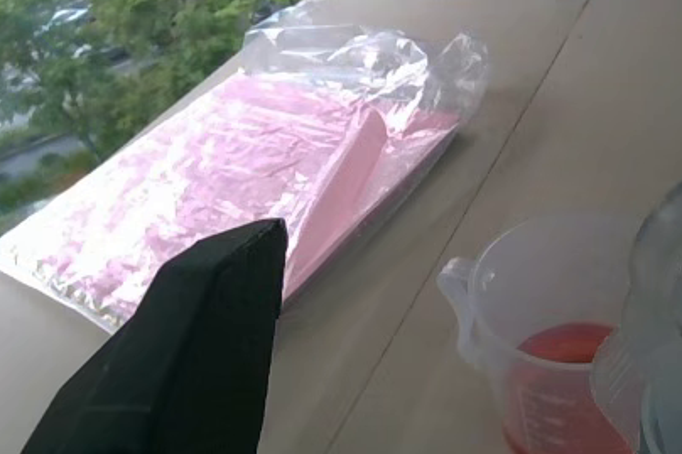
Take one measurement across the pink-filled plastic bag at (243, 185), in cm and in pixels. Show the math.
Actual size ≈ 33.0 cm
Edge pixels: (87, 315), (416, 44)
Size in the image = √((416 - 87)² + (315 - 44)²) = 426 px
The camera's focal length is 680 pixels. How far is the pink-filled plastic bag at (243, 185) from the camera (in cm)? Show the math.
Distance = focal length · actual size / size in the image = 680 · 33.0 / 426 = 52.7 cm
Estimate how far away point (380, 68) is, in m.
0.572
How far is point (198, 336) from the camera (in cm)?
6.7
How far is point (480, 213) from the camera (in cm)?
46.3
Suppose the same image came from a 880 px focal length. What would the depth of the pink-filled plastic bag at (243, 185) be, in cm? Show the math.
Distance = focal length · actual size / size in the image = 880 · 33.0 / 426 = 68.2 cm
